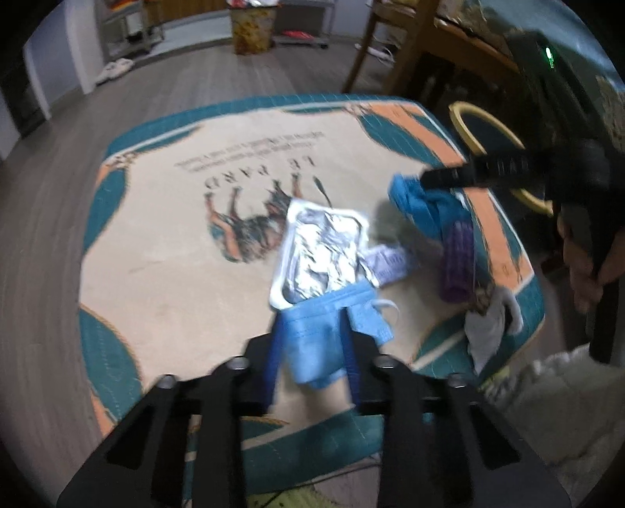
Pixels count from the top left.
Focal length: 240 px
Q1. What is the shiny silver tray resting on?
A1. The shiny silver tray is resting on the beige and teal printed mat.

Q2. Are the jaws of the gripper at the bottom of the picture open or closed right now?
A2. Open

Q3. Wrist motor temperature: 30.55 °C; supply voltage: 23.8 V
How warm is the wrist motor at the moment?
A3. 30.55 °C

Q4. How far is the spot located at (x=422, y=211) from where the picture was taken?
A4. 15.9 centimeters

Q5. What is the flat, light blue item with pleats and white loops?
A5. It looks like a disposable face mask.

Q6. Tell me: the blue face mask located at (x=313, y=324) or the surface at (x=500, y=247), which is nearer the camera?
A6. The blue face mask located at (x=313, y=324)

